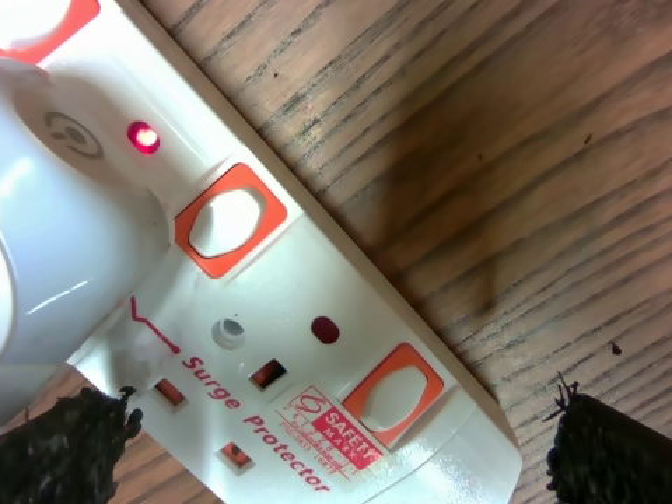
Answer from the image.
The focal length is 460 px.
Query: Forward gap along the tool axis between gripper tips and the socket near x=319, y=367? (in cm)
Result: 1.0
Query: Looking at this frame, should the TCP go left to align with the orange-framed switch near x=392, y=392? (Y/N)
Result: N.
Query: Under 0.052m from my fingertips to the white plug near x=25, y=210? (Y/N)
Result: N.
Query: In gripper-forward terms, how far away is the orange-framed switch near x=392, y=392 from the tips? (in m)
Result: 0.010
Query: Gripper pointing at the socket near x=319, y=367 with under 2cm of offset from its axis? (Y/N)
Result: Y.
